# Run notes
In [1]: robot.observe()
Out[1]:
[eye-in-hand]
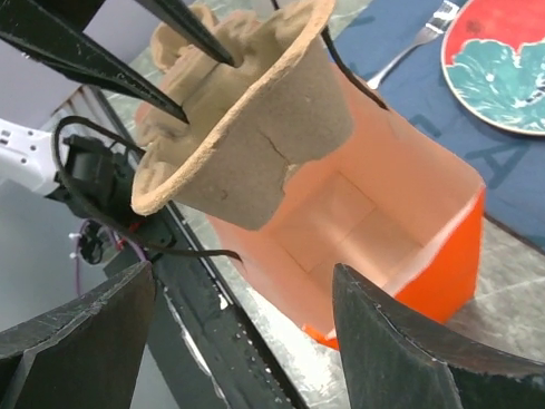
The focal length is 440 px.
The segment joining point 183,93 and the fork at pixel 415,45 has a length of 41.7cm.
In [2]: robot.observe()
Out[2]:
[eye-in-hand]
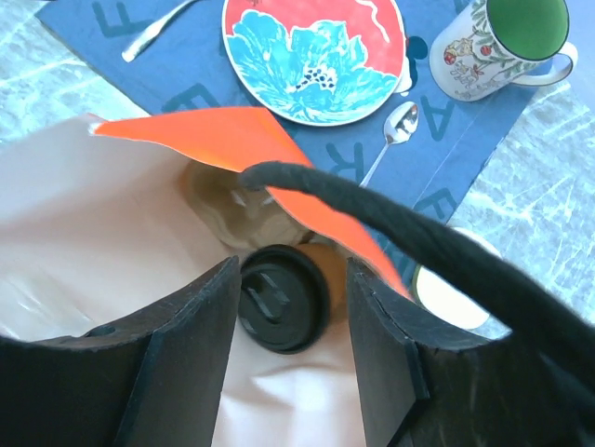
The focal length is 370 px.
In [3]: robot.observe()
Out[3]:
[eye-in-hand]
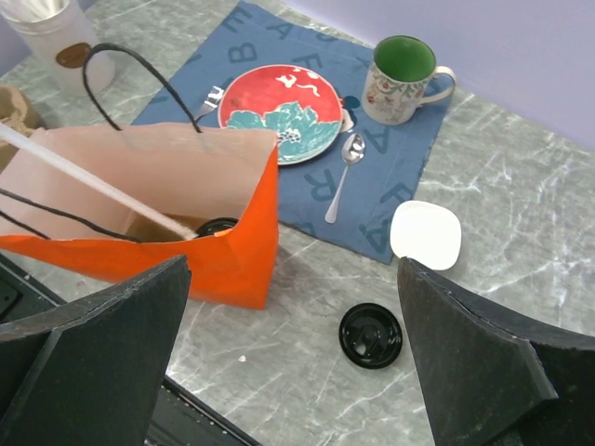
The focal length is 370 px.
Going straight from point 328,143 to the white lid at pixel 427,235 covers 22.3cm.
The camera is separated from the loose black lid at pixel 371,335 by 51.6cm.
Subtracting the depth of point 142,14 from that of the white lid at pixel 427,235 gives -22.0cm.
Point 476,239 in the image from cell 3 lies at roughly 59.1cm from the camera.
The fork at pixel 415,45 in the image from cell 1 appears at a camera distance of 55.6cm.
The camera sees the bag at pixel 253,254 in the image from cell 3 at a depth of 38.0cm.
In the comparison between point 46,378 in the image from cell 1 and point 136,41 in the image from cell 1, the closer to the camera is point 46,378 in the image from cell 1.
